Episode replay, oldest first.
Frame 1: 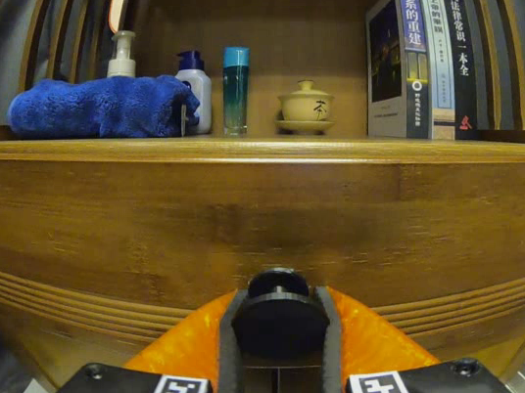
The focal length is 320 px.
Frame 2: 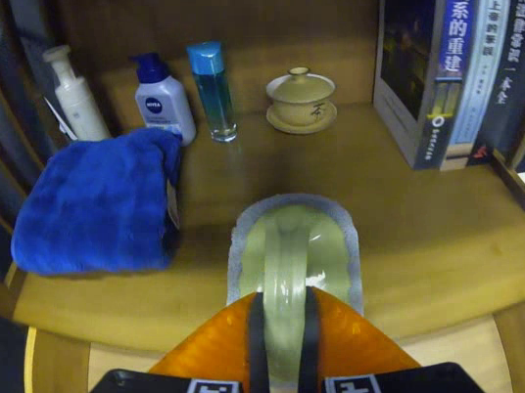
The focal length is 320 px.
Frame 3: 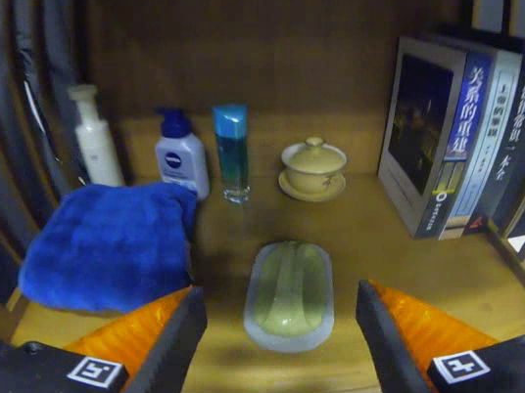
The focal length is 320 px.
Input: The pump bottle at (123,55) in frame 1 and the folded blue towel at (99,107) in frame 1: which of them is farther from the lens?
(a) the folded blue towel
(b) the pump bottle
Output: (b) the pump bottle
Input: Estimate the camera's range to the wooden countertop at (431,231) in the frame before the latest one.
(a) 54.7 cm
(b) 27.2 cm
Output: (b) 27.2 cm
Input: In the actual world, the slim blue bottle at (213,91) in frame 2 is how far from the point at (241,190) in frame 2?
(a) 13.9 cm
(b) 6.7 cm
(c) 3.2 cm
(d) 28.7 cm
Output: (a) 13.9 cm
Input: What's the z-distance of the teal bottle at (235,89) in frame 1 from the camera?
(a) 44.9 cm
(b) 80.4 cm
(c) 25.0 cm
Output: (a) 44.9 cm
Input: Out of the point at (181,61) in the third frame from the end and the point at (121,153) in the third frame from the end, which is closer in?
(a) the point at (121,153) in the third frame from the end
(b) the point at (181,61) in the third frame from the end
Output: (a) the point at (121,153) in the third frame from the end
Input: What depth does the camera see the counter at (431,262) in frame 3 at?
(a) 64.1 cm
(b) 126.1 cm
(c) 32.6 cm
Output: (c) 32.6 cm
